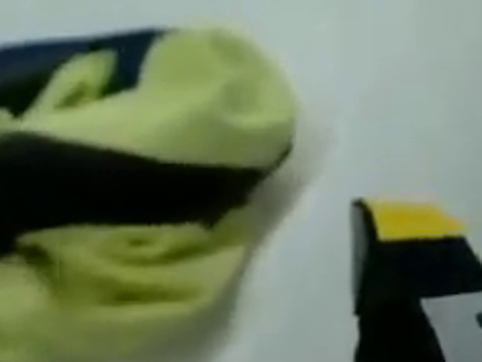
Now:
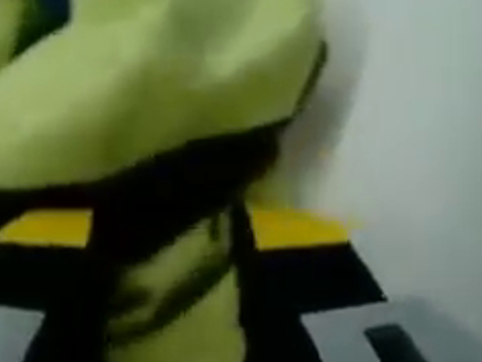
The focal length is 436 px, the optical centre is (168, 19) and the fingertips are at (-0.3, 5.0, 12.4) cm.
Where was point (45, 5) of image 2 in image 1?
[124, 76]
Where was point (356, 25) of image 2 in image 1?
[322, 137]
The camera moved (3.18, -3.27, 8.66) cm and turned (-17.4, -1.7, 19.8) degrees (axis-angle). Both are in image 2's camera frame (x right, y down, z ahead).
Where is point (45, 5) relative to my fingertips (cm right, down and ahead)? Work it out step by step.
In image 1: (124, 76)
Lens distortion: small
With the camera's turn undone = (124, 76) rotated by (17.4, 1.7, -19.8) degrees = (136, -45)
Parallax in x = 136 - 45 = 91 px
Pixels from centre = 136 - 168 = -32 px
Depth = (focal length * move right - pixels from centre * move ahead) / parallax = (436 * 3.18 - (-32) * 8.66) / 91 = (1386.48 - (-277.12)) / 91 = 1663.6 / 91 = 18.3 cm
Right of the camera = (x - centre x) * depth / focal length = (45 - 168) * 18.3 / 436 = -5.2 cm
Down from the camera = (y - centre y) * depth / focal length = (5 - 19) * 18.3 / 436 = -0.6 cm
Offset = (right, down, depth) - fingertips = (-5.2, -0.6, 18.3) - (-0.3, 5.0, 12.4) = (-4.9, -5.6, 5.9) cm
Between the fingers? no
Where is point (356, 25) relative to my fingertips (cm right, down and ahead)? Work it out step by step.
In image 1: (322, 137)
Lens distortion: too large to triangulate
Depth ≈ 16.1 cm
Right of the camera ≈ 7.5 cm
Down from the camera ≈ 0.3 cm
Offset = (right, down, depth) - fingertips = (7.5, 0.3, 16.1) - (-0.3, 5.0, 12.4) = (7.8, -4.7, 3.7) cm
Between the fingers? no
